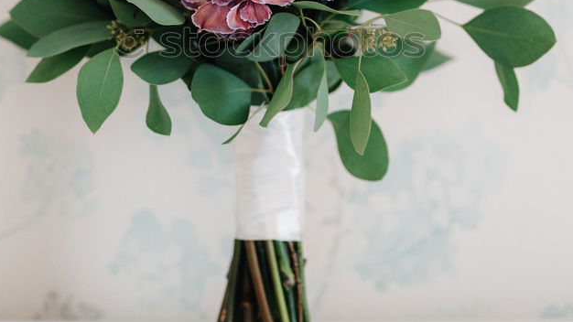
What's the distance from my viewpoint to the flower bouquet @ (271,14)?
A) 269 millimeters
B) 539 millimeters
B
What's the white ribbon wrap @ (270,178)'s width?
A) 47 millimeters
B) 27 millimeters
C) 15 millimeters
A
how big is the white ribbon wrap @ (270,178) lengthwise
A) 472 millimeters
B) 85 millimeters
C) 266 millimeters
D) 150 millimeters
B
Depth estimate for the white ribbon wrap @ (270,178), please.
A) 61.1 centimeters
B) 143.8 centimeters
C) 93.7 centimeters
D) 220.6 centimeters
A
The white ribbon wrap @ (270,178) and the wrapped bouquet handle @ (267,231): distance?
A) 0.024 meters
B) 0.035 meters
B
